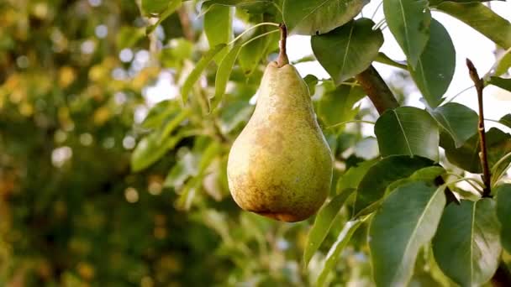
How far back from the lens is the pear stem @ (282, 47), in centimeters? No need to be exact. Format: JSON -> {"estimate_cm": 87}
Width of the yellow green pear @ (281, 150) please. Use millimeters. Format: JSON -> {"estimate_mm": 66}
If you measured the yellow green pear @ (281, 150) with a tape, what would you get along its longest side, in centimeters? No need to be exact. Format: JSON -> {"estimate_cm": 12}
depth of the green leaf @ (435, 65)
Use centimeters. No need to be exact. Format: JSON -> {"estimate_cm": 80}
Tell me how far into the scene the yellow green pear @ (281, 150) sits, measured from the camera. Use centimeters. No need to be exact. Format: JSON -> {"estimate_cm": 79}
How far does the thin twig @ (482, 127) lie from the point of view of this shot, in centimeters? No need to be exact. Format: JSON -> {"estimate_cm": 80}
